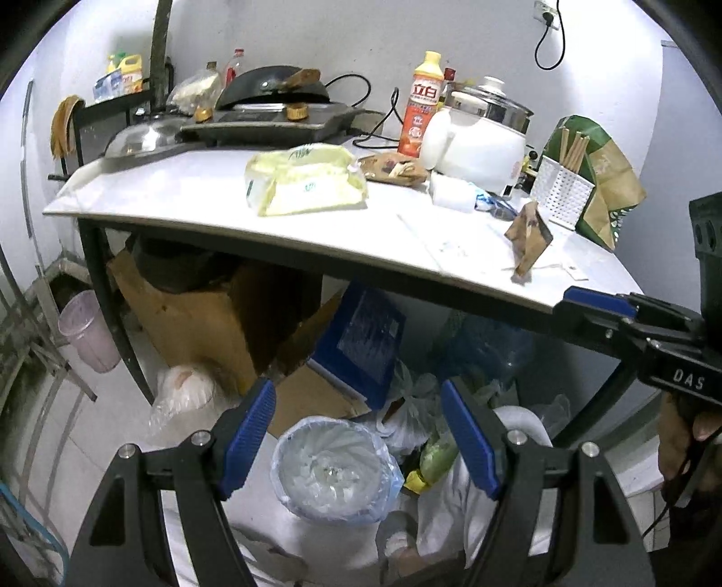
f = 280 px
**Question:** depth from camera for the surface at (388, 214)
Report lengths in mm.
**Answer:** 292

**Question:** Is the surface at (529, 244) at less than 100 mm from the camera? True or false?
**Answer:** false

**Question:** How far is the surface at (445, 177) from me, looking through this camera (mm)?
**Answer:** 353

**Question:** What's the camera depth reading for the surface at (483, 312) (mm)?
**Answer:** 247

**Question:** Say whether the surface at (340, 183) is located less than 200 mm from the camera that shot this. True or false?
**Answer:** false

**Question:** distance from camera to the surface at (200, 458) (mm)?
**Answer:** 63

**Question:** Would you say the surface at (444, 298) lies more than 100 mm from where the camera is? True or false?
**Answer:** true

